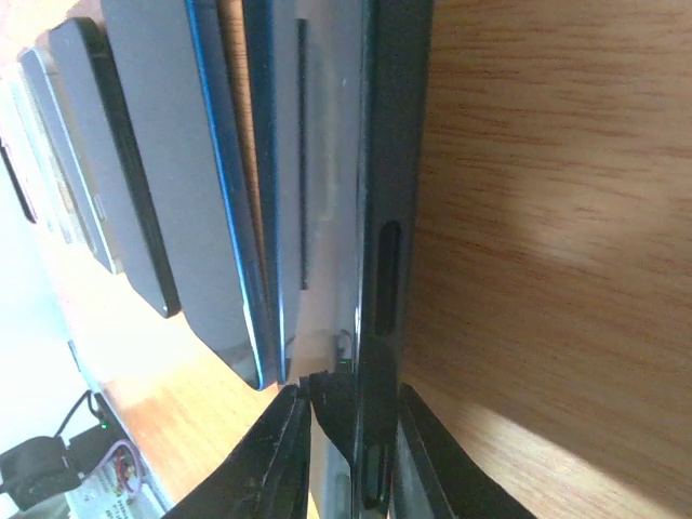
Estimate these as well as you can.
Ignoring sideways offset, the blue-edged phone near (233,195) is ahead of the fingertips along the gripper's axis by 5.2 cm.
To line the gripper up with the blue-edged phone near (233,195), it should move 3.4 cm to the left and 3.3 cm up.
